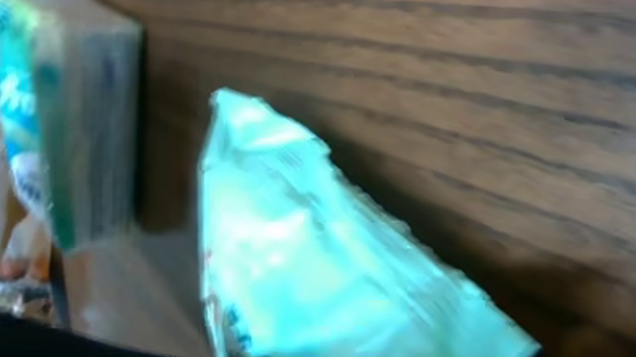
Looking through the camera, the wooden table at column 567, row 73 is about 7.4 centimeters away.
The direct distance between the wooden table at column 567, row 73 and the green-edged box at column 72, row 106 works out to 13.2 centimeters.
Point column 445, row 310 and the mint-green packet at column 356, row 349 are 1.5 centimeters apart.
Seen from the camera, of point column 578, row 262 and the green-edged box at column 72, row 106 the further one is the green-edged box at column 72, row 106.
